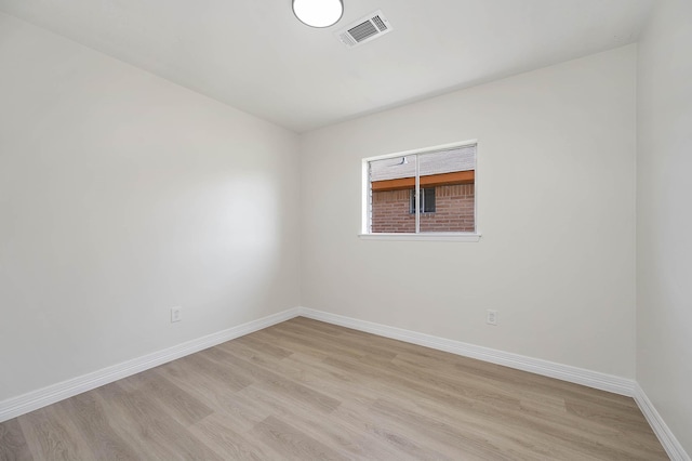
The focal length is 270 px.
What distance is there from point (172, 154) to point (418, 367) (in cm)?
292

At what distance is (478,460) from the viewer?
1.39 metres

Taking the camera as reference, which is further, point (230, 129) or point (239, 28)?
point (230, 129)

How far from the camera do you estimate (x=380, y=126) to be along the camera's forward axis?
10.3 ft

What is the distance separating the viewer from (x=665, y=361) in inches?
59.4

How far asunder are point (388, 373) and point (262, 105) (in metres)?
2.93

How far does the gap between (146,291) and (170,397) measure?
3.00ft

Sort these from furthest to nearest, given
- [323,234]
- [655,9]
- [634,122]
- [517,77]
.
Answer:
[323,234], [517,77], [634,122], [655,9]

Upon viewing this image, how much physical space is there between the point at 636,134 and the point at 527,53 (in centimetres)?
96

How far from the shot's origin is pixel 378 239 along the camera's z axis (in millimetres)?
3152

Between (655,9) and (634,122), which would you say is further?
(634,122)

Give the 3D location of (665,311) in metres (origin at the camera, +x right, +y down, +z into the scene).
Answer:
(1.77, 0.45, 1.52)

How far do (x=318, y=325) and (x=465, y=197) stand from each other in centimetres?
227

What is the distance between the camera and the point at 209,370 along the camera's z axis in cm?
230

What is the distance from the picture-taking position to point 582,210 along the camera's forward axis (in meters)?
2.11

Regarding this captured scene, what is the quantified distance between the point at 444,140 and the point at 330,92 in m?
1.22

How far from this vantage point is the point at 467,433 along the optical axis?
1.59 meters

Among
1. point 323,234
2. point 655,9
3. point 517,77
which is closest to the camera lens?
point 655,9

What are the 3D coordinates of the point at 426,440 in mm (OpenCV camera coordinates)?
(451, 1178, 1535)

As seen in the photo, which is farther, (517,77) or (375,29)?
(517,77)

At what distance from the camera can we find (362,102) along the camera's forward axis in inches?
114

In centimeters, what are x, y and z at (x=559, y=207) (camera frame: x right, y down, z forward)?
(170, -19, 218)

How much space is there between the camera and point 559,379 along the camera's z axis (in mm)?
2164
